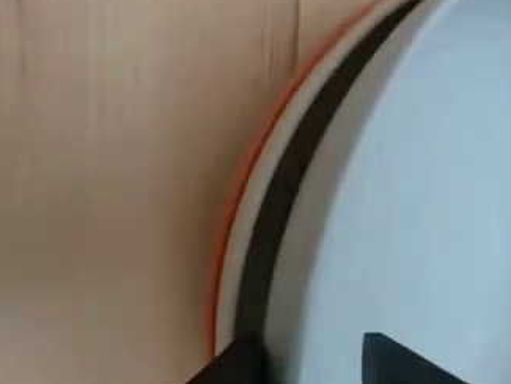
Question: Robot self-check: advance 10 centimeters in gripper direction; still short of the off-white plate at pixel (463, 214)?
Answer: No

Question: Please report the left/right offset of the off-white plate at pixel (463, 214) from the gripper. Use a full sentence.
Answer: The side-to-side move that centers the gripper on the off-white plate at pixel (463, 214) is 6.1 centimeters to the right.

